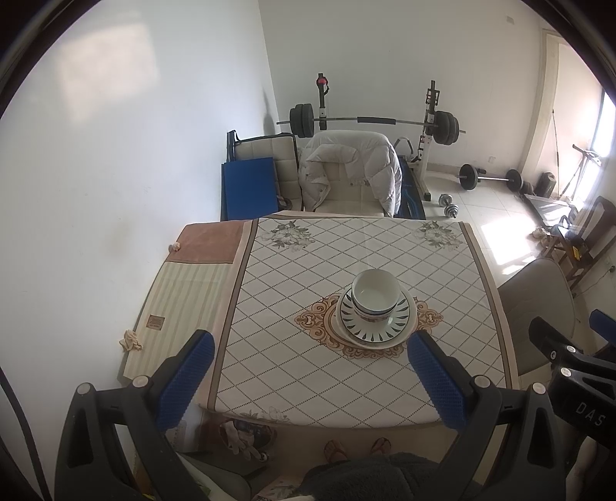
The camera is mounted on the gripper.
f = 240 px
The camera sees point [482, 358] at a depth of 48 cm.
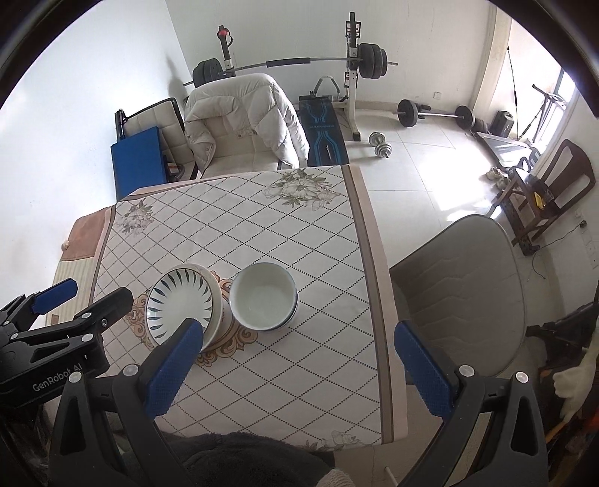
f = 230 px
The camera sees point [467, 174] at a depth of 151 cm.
